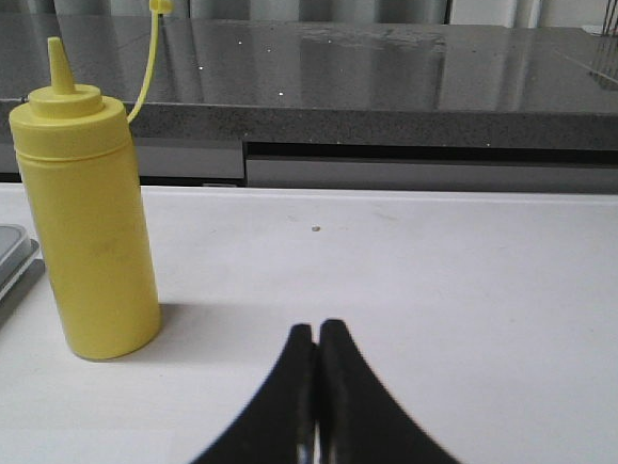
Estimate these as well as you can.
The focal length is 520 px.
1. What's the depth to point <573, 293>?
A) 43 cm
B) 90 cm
A) 43 cm
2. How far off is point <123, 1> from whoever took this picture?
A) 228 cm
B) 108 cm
B) 108 cm
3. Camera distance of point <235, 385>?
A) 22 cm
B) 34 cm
B) 34 cm
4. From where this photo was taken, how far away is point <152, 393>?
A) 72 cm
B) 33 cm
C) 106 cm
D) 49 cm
B) 33 cm
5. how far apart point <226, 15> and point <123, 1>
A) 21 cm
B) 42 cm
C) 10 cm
A) 21 cm
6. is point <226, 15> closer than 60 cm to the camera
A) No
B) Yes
A) No
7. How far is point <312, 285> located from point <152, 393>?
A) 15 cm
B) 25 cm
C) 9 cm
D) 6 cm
A) 15 cm
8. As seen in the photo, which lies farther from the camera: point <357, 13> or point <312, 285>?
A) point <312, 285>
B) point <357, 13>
B) point <357, 13>
